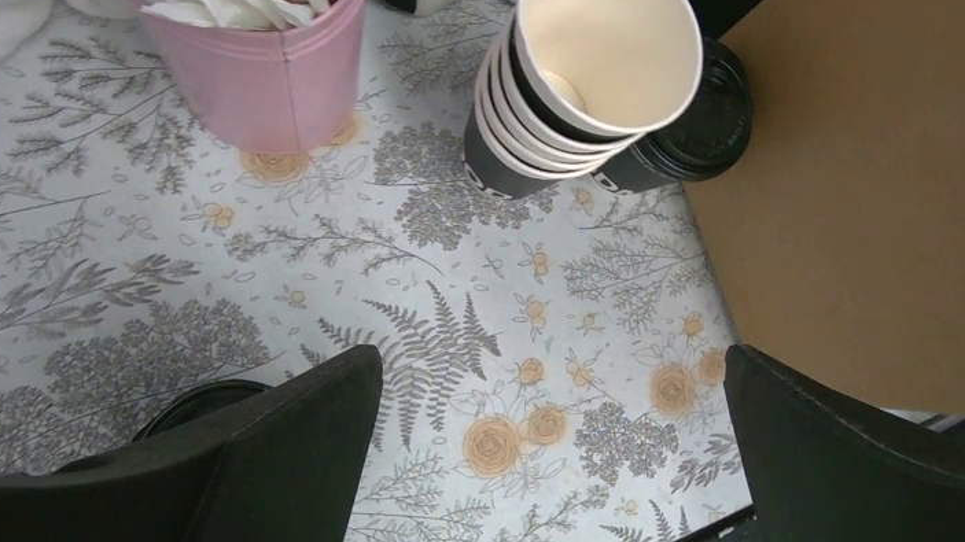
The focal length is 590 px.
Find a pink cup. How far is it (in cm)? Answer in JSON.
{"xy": [268, 83], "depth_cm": 27.2}
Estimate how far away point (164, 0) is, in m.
0.180
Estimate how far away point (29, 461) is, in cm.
31.0
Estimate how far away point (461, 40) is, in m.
0.427
